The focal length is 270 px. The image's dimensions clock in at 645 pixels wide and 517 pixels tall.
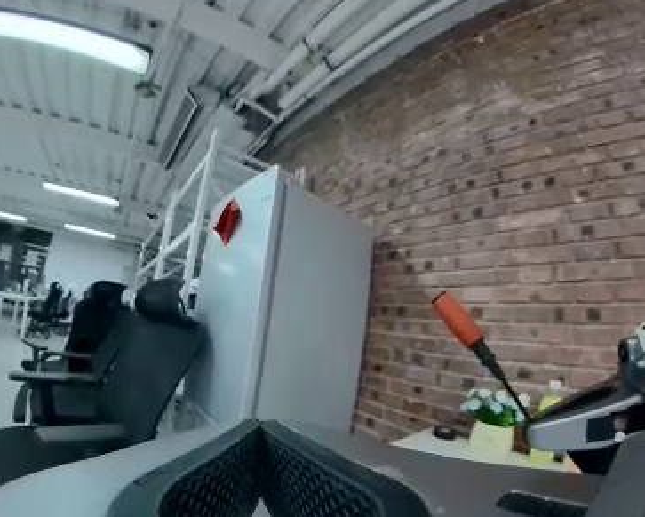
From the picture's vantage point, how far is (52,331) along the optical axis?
10.662 feet

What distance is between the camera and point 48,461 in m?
0.390

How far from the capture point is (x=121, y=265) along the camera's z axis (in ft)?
11.595

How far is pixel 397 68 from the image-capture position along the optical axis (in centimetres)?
137.6

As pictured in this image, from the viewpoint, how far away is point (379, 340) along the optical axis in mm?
1095

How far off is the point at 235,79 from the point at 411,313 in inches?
83.82

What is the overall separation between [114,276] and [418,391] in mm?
4450

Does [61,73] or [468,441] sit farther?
[61,73]

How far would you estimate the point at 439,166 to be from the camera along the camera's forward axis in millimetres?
1097

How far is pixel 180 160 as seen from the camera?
2480 millimetres

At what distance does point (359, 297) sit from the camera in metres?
1.071

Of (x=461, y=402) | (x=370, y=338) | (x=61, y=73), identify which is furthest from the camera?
(x=61, y=73)

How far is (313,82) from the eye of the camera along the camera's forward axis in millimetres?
1523

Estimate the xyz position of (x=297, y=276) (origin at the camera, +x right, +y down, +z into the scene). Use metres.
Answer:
(-0.076, 0.055, 0.840)

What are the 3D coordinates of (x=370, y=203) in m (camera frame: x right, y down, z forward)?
(0.232, -0.264, 1.320)

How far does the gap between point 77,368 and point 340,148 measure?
208.8cm

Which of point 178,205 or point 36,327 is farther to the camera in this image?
point 36,327

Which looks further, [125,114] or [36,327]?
[36,327]

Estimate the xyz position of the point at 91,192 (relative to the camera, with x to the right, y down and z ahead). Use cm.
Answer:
(-317.0, -104.7, 288.3)

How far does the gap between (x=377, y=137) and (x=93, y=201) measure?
4137mm

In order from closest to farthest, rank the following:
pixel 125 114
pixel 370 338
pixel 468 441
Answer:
pixel 468 441
pixel 370 338
pixel 125 114

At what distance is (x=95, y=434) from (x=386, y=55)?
207.7 centimetres

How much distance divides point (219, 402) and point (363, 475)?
2.731 feet
